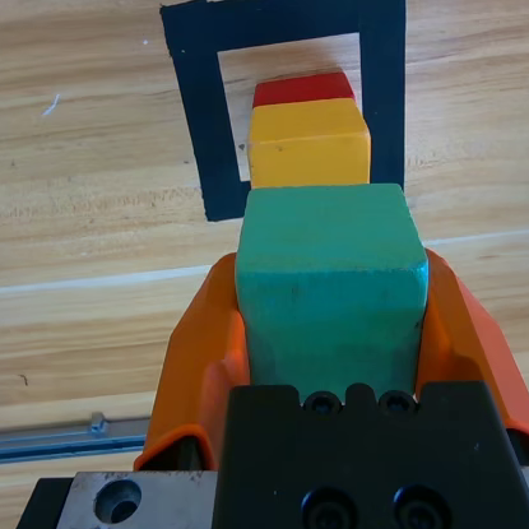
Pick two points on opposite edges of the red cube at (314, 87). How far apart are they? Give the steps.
Actual size ≈ 4.1 cm
Opposite edges: (255, 92), (351, 85)
Size in pixels = sqrt((351 - 255)^2 + (92 - 85)^2) = 96 px
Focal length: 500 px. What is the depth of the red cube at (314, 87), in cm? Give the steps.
Distance = focal length * actual size / size in pixels = 500 * 4.1 / 96 = 21.4 cm
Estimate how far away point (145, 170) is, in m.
0.245
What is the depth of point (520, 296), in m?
0.293
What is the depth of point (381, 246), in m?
0.109
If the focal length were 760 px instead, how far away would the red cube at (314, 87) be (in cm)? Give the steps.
Distance = focal length * actual size / size in pixels = 760 * 4.1 / 96 = 32.5 cm
